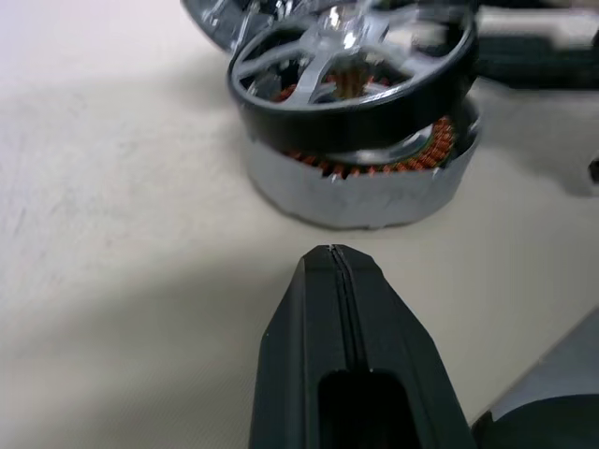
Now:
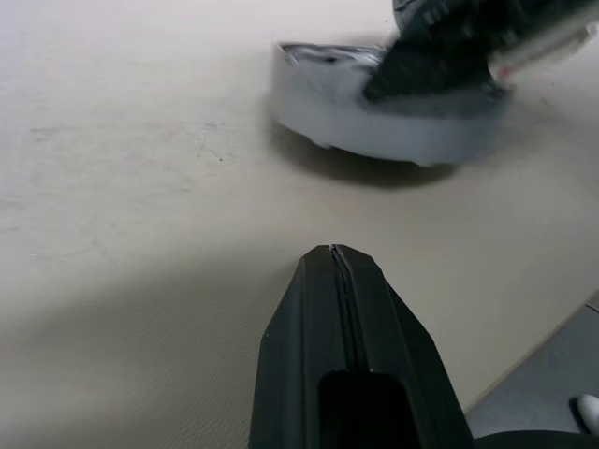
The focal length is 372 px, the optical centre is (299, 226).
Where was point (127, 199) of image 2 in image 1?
[212, 204]
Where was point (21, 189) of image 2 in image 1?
[122, 201]
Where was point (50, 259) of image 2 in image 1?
[160, 259]
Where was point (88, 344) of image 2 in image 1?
[207, 327]
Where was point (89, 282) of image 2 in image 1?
[196, 277]
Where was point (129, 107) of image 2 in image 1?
[196, 119]
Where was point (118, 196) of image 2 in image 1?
[204, 202]
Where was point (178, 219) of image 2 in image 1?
[258, 219]
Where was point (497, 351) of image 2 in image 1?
[551, 320]
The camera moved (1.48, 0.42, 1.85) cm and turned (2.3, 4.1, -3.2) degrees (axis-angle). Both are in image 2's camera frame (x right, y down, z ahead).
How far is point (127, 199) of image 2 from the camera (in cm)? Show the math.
Same point in image 1: (212, 204)
Lens distortion: small
Without the rotation = (212, 204) rotated by (-2.3, -4.1, 3.2) degrees = (185, 213)
Disparity in x = 185 - 127 = 58 px
Pixels from centre = 185 - 299 = -114 px
Depth = (focal length * move right - pixels from centre * move ahead) / disparity = (372 * 1.48 - (-114) * 1.85) / 58 = (550.56 - (-210.9)) / 58 = 761.46 / 58 = 13.1 cm
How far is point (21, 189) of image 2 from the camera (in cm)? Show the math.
Same point in image 1: (122, 201)
Lens distortion: small
Without the rotation = (122, 201) rotated by (-2.3, -4.1, 3.2) degrees = (90, 204)
Disparity in x = 90 - 21 = 69 px
Pixels from centre = 90 - 299 = -209 px
Depth = (focal length * move right - pixels from centre * move ahead) / disparity = (372 * 1.48 - (-209) * 1.85) / 69 = (550.56 - (-386.65)) / 69 = 937.21 / 69 = 13.6 cm
